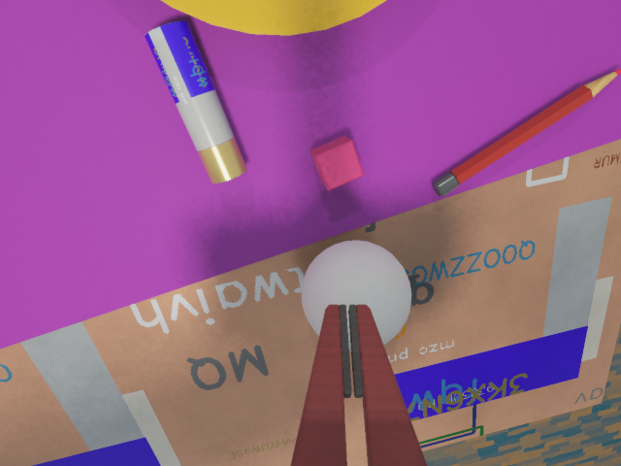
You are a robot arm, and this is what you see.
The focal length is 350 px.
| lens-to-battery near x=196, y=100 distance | 14.6 cm |
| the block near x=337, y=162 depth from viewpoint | 16.5 cm |
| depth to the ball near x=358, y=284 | 15.6 cm |
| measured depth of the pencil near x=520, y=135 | 18.3 cm |
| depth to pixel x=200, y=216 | 18.4 cm |
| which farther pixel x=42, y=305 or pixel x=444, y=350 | pixel x=444, y=350 |
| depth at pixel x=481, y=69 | 17.6 cm |
